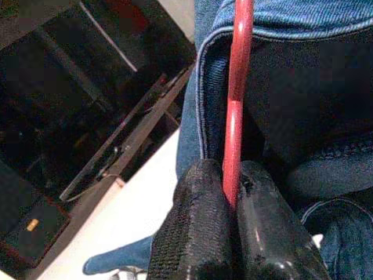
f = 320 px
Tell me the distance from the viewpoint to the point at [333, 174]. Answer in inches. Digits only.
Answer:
5.7
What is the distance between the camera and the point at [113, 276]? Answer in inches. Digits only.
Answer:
15.1
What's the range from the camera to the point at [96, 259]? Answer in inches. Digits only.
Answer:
15.0
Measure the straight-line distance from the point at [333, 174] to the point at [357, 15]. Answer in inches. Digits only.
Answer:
3.0
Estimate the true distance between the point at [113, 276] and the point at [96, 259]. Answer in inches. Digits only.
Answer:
1.2
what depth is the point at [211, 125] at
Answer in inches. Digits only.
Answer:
4.0
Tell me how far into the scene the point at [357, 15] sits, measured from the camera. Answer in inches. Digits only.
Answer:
3.5
